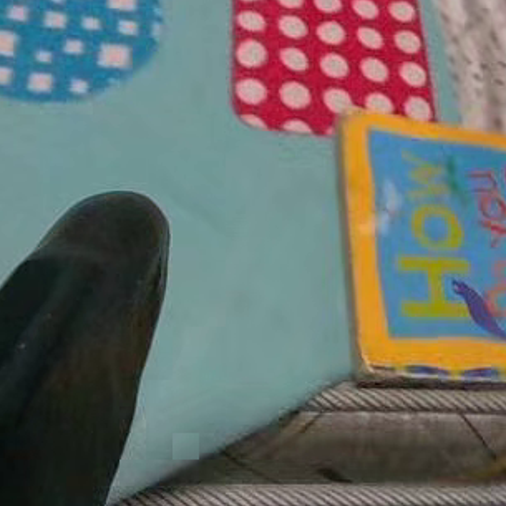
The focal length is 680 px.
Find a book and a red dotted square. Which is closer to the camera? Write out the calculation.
Book: pixel (470, 223), depth ≈ 40.7 cm
Red dotted square: pixel (325, 48), depth ≈ 45.8 cm
Comparison: 40.7 < 45.8
Answer: book
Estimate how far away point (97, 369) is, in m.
0.072
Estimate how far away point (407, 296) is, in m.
0.365
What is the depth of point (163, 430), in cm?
29.7
